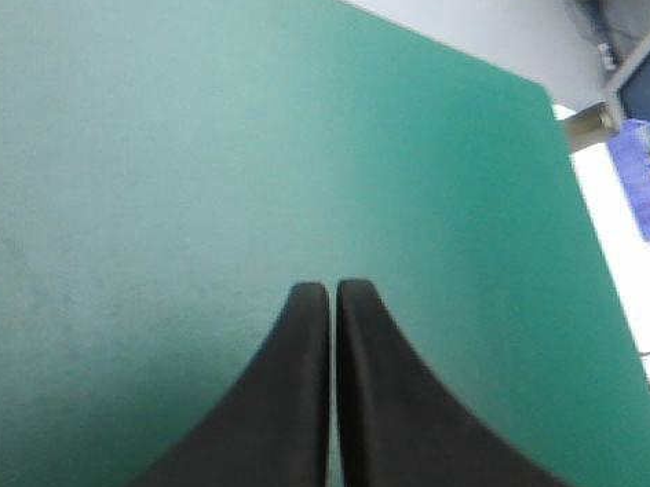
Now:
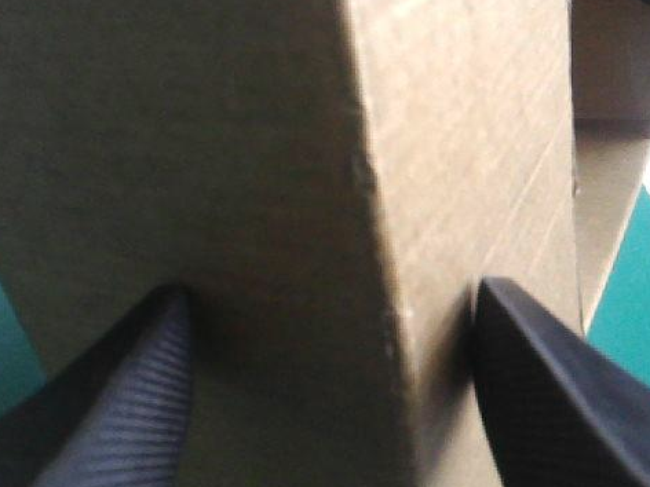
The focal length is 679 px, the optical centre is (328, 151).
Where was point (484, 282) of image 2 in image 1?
on the gripper
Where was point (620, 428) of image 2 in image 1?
on the gripper
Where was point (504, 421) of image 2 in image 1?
on the gripper
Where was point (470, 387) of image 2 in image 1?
on the gripper
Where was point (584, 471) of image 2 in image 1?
on the gripper
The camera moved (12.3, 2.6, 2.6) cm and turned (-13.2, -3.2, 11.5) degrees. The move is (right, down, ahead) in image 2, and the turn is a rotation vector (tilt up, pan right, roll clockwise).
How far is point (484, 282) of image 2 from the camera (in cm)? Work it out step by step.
Match in image 1: it moves with the camera, so can't triangulate
Estimated depth ≈ 11.4 cm
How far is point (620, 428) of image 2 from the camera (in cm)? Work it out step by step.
Match in image 1: it moves with the camera, so can't triangulate
Estimated depth ≈ 7.3 cm
